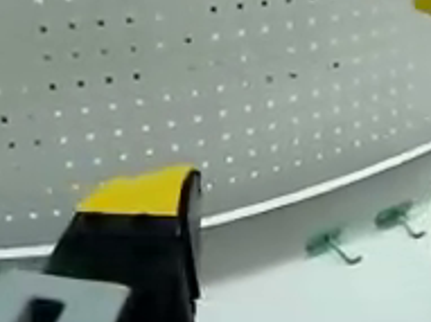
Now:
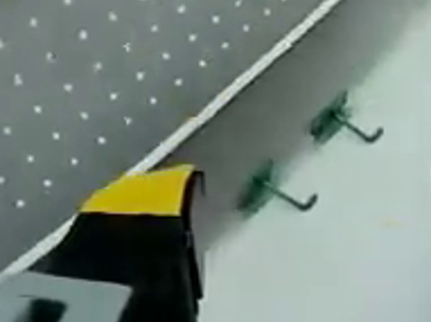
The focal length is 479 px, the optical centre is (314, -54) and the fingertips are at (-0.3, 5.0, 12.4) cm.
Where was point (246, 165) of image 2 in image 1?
[318, 230]
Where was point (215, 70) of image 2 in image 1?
[314, 168]
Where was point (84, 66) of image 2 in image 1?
[217, 133]
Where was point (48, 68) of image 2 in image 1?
[194, 125]
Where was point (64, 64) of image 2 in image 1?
[204, 127]
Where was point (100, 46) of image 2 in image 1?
[232, 124]
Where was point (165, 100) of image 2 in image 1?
[264, 177]
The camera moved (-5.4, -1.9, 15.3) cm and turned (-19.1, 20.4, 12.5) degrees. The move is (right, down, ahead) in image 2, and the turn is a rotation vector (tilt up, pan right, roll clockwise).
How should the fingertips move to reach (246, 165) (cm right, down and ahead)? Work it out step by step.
Same point in image 1: (318, 230)
Lens distortion: too large to triangulate
Estimated depth ≈ 31.9 cm
Right of the camera ≈ -4.9 cm
Down from the camera ≈ 15.8 cm
From the fingertips = (right, down, depth) − fingertips = (-4.9, 15.8, 31.9) − (-0.3, 5.0, 12.4) = (-4.6, 10.8, 19.5) cm
Would the fingertips close on that exact spot? no
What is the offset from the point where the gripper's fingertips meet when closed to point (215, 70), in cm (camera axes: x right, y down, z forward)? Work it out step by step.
Same point in image 1: (314, 168)
Lens distortion: too large to triangulate
Estimated depth ≈ 37.0 cm
Right of the camera ≈ -8.0 cm
Down from the camera ≈ 10.0 cm
From the fingertips = (right, down, depth) − fingertips = (-8.0, 10.0, 37.0) − (-0.3, 5.0, 12.4) = (-7.7, 5.0, 24.6) cm
Would the fingertips close on that exact spot? no
